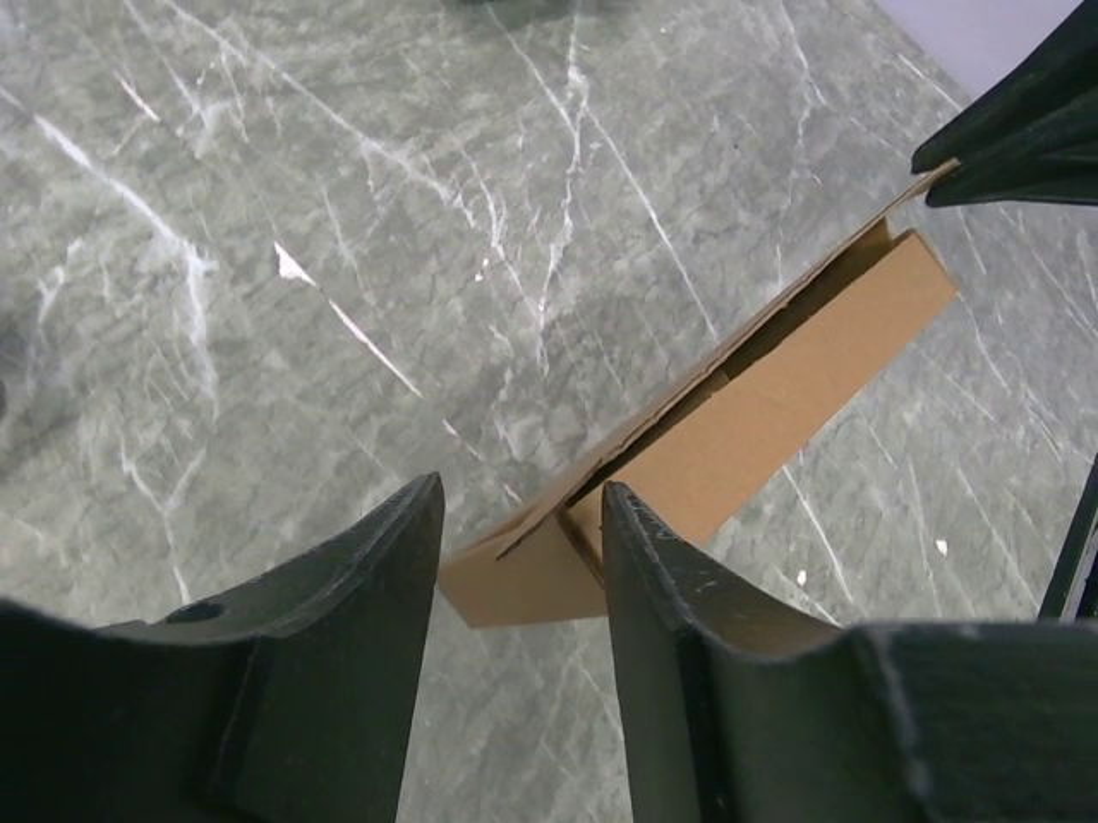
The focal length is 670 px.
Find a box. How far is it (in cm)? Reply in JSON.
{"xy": [726, 427], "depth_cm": 20.0}
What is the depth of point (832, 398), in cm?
21.9
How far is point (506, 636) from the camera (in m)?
0.283
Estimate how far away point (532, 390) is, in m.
0.331
